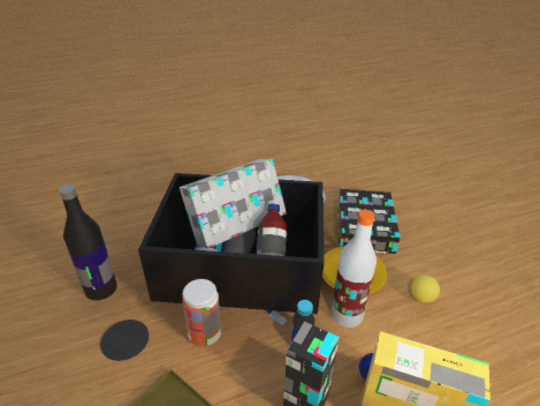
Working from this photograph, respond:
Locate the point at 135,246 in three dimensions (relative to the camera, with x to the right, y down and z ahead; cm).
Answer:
(-37.0, 11.9, 116.9)

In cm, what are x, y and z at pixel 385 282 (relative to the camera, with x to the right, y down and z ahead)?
(28.6, 19.6, 105.1)

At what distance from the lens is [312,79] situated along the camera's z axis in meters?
2.153

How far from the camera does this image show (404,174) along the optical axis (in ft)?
4.820

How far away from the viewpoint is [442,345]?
0.931 m

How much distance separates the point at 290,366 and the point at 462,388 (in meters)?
0.264

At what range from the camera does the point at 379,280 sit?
1.061 m

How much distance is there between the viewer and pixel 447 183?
142.8 centimetres

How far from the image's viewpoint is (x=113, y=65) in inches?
89.17

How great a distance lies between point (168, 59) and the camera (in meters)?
2.348

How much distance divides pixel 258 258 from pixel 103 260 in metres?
0.362

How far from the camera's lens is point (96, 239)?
92.9 cm

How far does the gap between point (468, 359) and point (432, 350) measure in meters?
0.054

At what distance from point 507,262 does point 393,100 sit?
103.5 centimetres

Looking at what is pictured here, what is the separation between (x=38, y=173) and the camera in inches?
56.87

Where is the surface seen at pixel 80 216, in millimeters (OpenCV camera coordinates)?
(-400, 28, 898)
